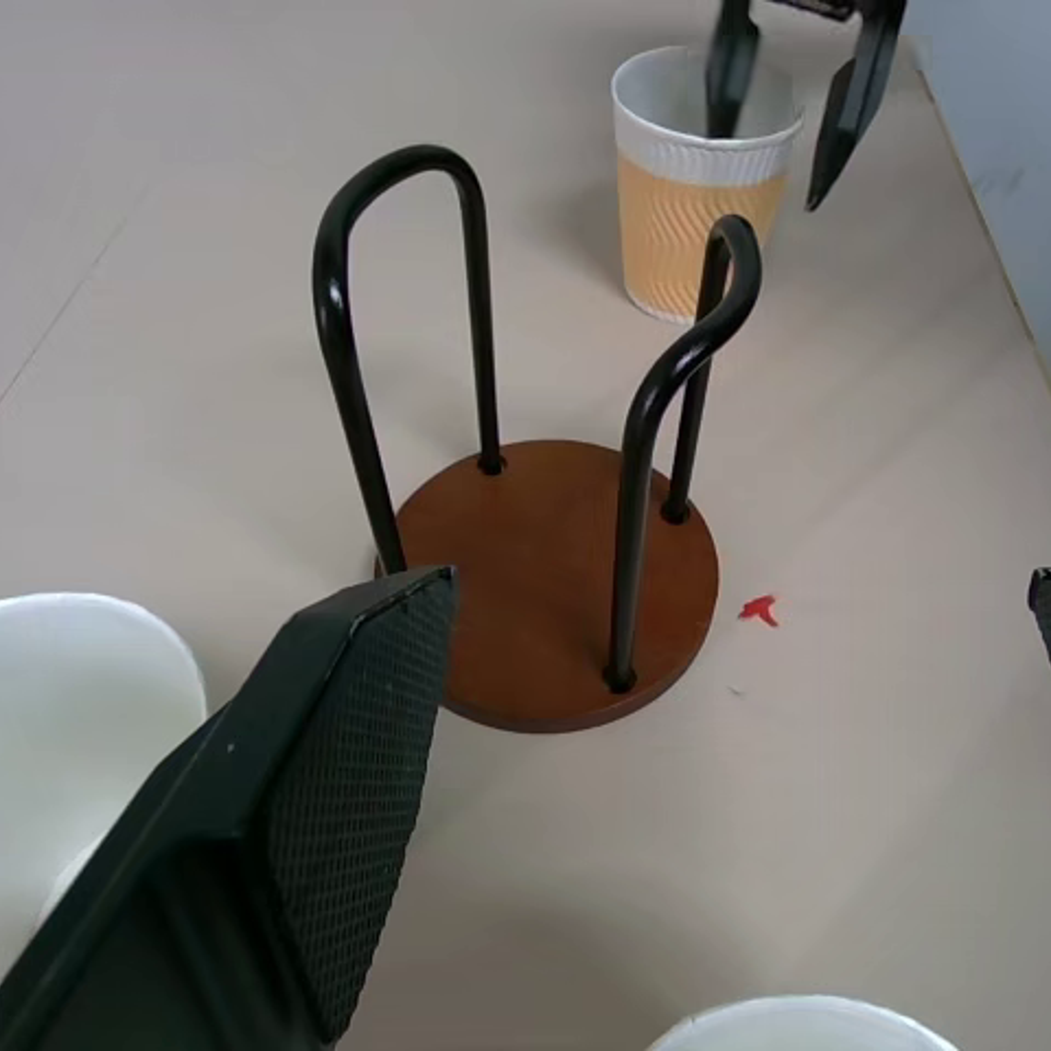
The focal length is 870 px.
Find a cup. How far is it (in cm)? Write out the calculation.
Pixel: (684, 180)
Edge pixels: (617, 188), (784, 178)
Apparent span = √((784 - 617)² + (188 - 178)²) = 167 px
True span ≈ 6.0 cm
Depth = focal length × true span / apparent span = 870 × 6.0 / 167 = 31.3 cm
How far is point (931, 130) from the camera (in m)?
0.456
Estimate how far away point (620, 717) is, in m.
0.249
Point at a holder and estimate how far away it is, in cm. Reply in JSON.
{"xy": [552, 537], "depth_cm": 27.7}
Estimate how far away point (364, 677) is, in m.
0.075
